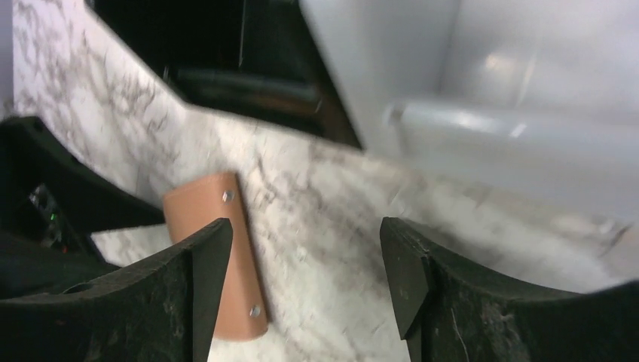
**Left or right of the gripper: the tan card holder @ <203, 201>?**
left

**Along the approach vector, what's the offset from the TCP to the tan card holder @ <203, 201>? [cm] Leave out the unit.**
4.1

